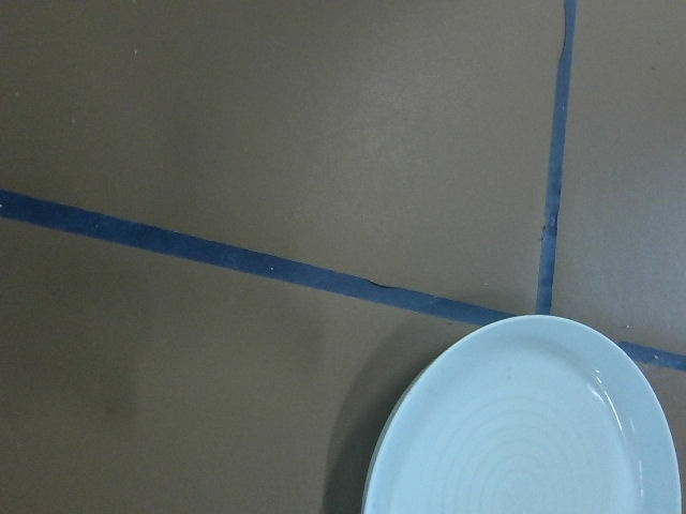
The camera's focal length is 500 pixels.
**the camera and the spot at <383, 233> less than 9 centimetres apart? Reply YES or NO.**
NO

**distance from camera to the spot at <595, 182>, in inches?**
11 inches

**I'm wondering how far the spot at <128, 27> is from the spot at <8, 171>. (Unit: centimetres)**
7 centimetres

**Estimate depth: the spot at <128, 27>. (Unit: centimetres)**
20 centimetres

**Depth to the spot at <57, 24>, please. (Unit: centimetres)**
19 centimetres

